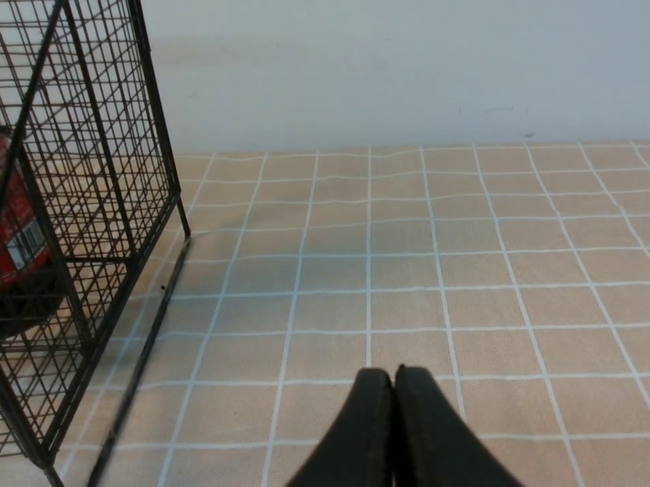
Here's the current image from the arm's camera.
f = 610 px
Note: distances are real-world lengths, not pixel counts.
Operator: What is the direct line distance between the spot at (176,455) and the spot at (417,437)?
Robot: Roughly 0.252 meters in a straight line.
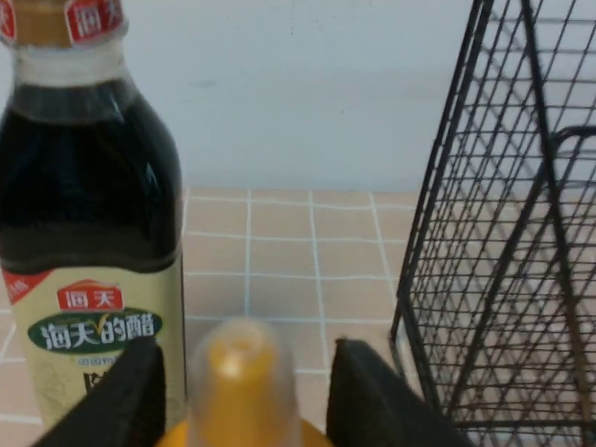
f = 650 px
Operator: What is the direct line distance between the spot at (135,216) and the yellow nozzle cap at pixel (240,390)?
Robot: Roughly 0.121 meters in a straight line.
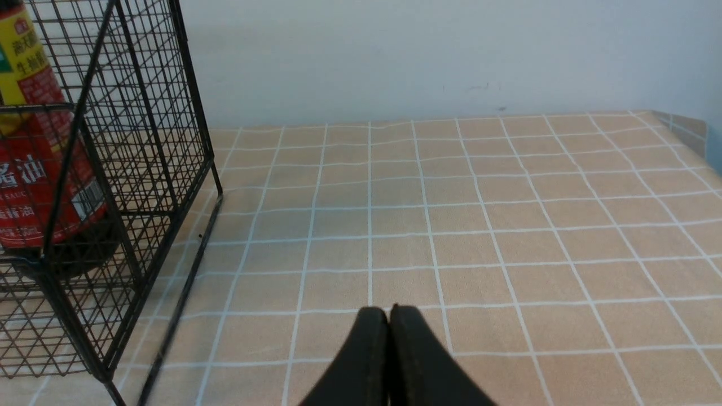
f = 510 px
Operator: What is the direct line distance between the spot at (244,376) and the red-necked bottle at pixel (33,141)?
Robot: Roughly 0.178 meters in a straight line.
